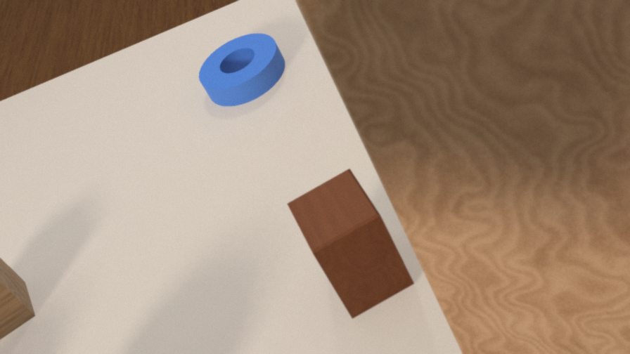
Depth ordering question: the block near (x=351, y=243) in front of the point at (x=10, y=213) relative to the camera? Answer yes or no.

Yes.

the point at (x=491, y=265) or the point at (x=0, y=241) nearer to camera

The point at (x=491, y=265).

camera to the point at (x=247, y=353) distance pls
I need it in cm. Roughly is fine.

48 centimeters.

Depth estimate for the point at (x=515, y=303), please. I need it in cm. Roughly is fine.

33 centimeters.

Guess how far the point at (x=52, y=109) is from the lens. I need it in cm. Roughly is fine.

78 centimeters.

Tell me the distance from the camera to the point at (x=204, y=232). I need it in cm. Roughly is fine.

57 centimeters.

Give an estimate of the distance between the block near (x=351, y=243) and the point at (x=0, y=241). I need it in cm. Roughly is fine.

36 centimeters.

